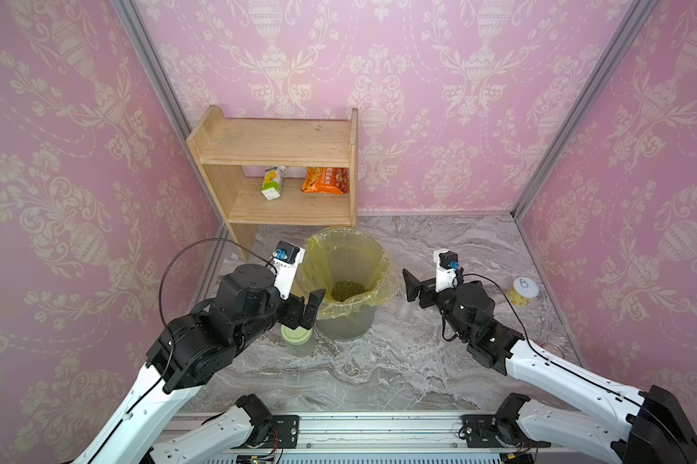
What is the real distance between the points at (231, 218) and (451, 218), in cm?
81.3
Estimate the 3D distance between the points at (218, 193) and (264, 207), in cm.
15.0
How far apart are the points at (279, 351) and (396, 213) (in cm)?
68.7
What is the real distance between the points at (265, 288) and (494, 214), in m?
1.113
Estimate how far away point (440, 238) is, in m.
1.156
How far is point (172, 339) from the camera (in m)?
0.386
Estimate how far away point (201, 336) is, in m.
0.408
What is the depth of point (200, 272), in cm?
110.1
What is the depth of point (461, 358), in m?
0.869
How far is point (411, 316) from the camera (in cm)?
94.6
